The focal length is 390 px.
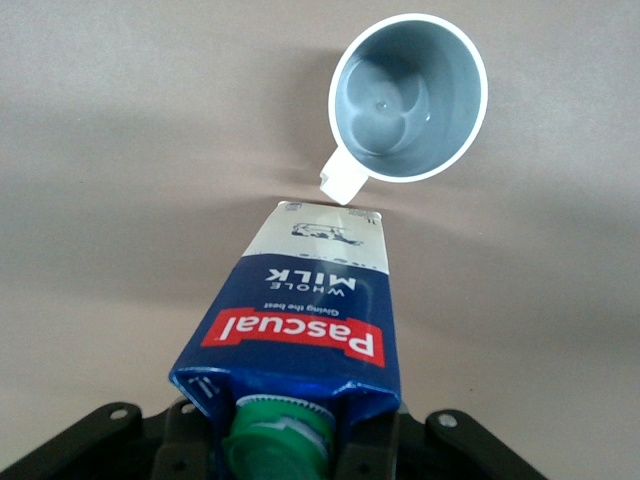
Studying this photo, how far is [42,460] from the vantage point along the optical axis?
9.1 cm

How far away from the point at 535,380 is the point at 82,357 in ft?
1.393

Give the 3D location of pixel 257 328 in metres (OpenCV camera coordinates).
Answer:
(-0.020, 0.025, 0.117)

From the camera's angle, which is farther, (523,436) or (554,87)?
(523,436)

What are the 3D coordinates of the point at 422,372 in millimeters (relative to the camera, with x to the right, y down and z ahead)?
(93, 119, 360)

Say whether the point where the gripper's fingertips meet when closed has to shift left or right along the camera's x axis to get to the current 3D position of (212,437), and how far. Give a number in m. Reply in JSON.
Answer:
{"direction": "left", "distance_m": 0.020}

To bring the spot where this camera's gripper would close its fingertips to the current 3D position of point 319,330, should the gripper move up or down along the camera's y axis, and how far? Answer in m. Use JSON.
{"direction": "up", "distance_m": 0.036}

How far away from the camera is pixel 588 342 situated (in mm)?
350

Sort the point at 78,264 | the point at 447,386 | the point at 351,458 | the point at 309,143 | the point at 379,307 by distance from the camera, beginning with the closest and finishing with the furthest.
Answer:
the point at 351,458
the point at 379,307
the point at 309,143
the point at 78,264
the point at 447,386

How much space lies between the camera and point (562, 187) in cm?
30.5

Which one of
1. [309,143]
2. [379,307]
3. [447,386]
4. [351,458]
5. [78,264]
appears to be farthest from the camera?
[447,386]

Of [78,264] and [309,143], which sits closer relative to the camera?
[309,143]

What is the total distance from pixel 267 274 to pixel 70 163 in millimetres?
244

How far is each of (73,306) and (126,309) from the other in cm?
4.7

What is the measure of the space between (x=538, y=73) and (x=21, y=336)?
483mm

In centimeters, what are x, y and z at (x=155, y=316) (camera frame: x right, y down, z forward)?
(-14.9, 6.4, 34.2)

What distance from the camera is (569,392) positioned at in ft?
1.207

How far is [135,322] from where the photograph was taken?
1.129 feet

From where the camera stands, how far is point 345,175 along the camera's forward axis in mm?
223

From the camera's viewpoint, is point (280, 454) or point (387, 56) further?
point (387, 56)

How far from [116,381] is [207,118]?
0.855 feet

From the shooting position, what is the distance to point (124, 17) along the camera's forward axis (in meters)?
0.268

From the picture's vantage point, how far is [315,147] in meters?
0.296

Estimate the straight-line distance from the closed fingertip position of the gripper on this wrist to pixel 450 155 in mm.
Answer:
144

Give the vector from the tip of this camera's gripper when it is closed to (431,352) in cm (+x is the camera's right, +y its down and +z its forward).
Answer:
(10.9, 3.7, 18.9)

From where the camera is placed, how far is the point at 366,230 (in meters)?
0.207

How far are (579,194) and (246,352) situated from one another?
12.19 inches
